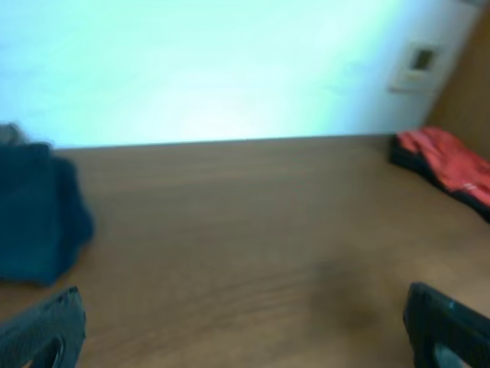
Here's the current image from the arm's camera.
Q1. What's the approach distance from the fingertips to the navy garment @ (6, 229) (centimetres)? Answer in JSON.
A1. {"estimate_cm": 22.0}

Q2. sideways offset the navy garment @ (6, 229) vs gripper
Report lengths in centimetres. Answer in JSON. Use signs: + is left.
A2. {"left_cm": 25.4}

